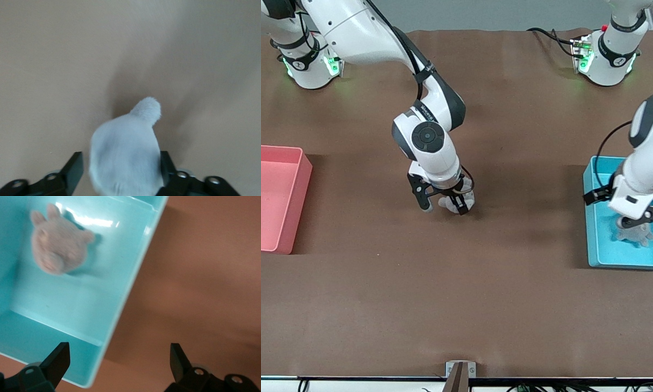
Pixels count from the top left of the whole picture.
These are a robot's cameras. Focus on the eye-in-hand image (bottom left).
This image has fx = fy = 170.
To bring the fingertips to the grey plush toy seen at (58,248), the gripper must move 9.5 cm left, 11.2 cm up and 9.5 cm forward.
